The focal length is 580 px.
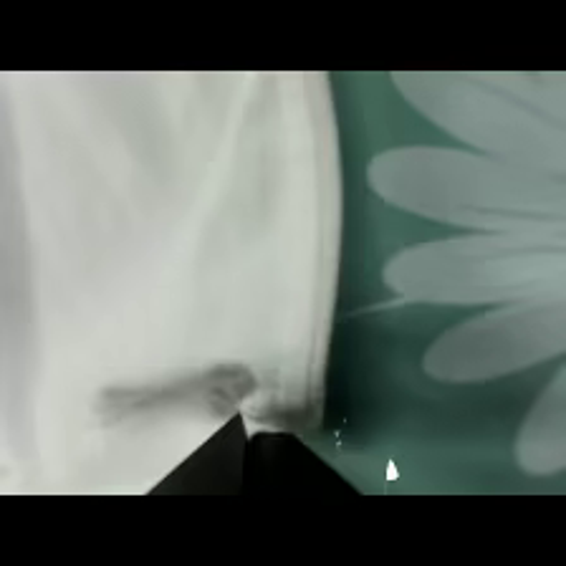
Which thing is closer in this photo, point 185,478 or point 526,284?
point 526,284

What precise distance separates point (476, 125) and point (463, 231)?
19mm

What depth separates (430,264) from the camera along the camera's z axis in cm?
11.1

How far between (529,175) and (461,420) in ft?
0.183

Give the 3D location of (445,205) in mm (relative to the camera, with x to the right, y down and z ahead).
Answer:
(35, -19, 103)

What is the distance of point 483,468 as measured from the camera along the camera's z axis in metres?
0.126

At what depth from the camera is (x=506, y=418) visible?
11.8cm

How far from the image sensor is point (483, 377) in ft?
0.381

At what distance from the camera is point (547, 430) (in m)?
0.114

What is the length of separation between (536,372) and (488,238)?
0.028 m

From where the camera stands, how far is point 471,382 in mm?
118

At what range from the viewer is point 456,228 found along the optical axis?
0.104 metres

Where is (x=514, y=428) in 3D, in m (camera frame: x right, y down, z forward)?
(0.054, 0.023, 0.118)

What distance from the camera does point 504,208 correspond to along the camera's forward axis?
0.316 ft

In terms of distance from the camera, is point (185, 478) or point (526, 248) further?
point (185, 478)

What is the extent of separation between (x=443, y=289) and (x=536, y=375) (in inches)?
0.92

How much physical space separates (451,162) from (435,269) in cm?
2.1

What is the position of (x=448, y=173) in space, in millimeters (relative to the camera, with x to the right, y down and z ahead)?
(35, -24, 99)

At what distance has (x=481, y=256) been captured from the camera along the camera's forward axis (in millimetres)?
103

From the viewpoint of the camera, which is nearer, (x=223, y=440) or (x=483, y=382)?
(x=483, y=382)
